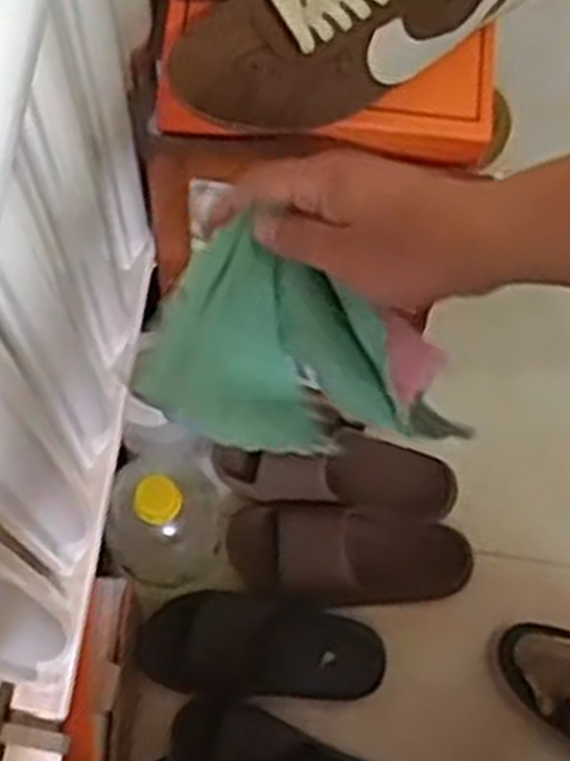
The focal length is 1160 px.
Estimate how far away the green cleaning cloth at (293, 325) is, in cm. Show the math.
Edges: (192, 248), (468, 439)
Physical size ≈ 17.0 cm
Size in pixels = sqrt((468 - 192)^2 + (439 - 248)^2) = 336 px
Distance = focal length * physical size / size in pixels = 1160 * 17.0 / 336 = 58.7 cm
